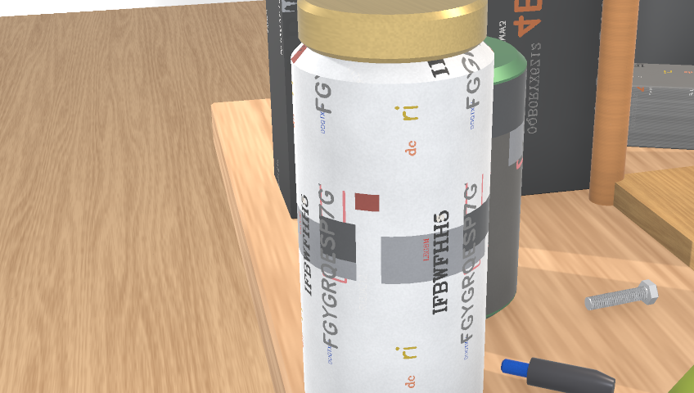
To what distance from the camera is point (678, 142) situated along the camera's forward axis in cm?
64.2

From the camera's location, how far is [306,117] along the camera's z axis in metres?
0.35

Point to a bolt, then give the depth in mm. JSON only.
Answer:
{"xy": [624, 296], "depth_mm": 465}

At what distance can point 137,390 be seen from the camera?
1987 mm

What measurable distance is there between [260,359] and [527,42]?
1.60 m

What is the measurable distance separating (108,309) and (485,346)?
192.3 centimetres

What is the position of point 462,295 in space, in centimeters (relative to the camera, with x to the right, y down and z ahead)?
(3.9, 3.3, 36.5)

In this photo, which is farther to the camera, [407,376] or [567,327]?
[567,327]

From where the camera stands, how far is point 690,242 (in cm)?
49.9

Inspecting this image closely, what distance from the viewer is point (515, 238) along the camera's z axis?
45.7cm

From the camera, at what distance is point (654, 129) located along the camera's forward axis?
64.2 cm

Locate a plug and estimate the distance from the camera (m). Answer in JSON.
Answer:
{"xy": [560, 376], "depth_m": 0.404}

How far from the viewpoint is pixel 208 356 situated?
2090mm

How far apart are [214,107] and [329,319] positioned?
1.283 ft

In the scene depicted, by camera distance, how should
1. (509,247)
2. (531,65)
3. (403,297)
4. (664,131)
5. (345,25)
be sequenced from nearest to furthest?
1. (345,25)
2. (403,297)
3. (509,247)
4. (531,65)
5. (664,131)

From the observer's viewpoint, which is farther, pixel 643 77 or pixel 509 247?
pixel 643 77

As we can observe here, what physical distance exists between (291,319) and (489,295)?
0.278ft

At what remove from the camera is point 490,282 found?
17.69 inches

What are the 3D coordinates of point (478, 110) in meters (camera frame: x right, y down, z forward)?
(0.042, -0.027, 0.344)
